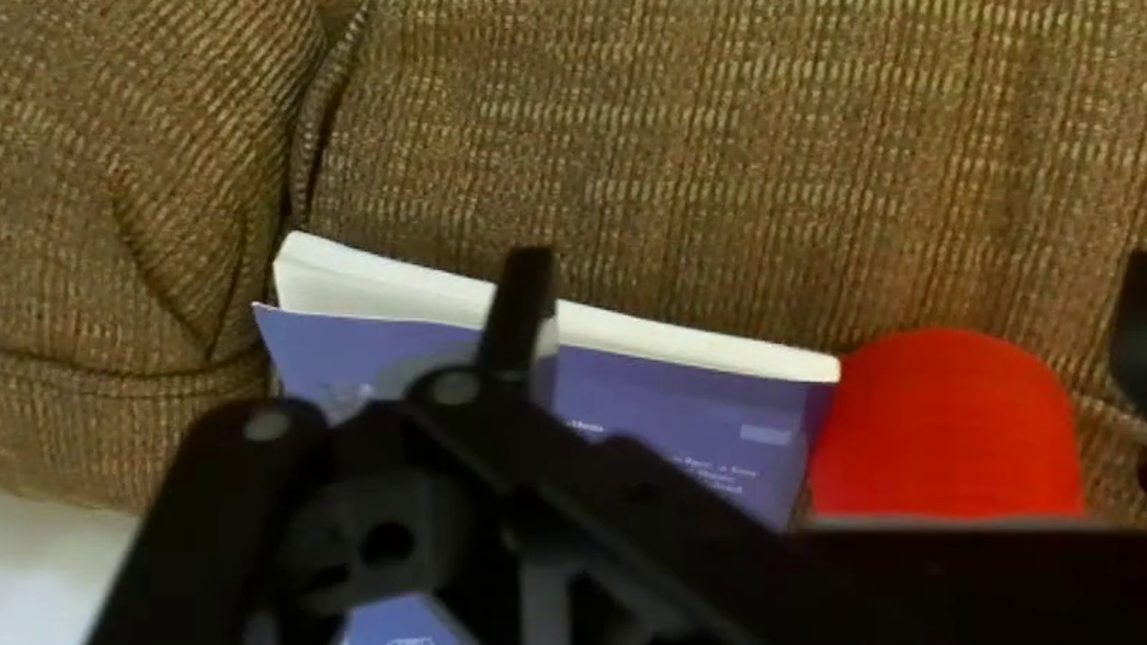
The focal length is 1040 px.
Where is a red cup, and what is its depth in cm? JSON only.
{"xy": [944, 425], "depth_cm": 26.8}
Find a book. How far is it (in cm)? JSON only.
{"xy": [701, 402], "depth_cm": 28.3}
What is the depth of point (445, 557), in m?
0.117
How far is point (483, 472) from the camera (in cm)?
10.1
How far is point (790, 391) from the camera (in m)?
0.273
